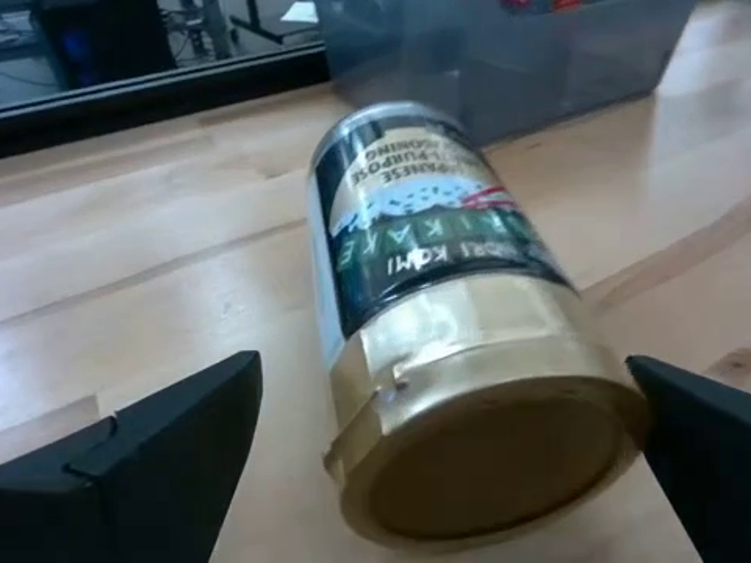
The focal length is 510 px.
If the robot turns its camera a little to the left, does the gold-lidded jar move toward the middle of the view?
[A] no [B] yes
[A]
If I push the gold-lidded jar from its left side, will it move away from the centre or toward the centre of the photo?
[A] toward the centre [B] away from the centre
[B]
